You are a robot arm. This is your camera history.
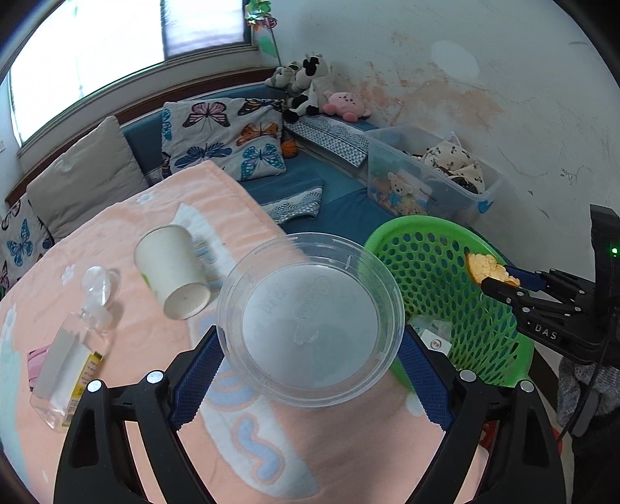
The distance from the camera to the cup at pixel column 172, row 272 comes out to 8 inches.
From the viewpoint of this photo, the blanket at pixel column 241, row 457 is 5 inches away.
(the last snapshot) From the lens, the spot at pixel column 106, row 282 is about 9 inches away.
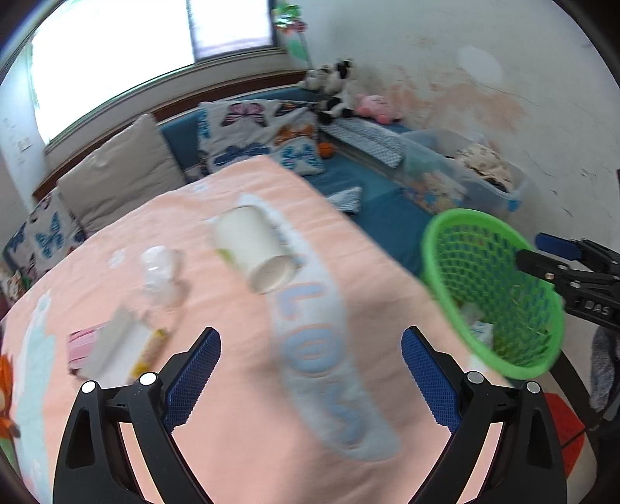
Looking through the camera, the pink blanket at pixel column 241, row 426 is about 6 inches away.
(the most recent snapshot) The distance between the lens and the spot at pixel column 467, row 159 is 23 inches.
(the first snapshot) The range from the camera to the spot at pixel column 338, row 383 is 4 inches.
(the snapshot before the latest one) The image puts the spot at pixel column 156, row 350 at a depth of 8 inches.
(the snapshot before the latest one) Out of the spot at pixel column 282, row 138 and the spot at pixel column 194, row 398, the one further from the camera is the spot at pixel column 282, row 138.
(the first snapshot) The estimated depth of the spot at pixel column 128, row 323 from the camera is 8 inches.
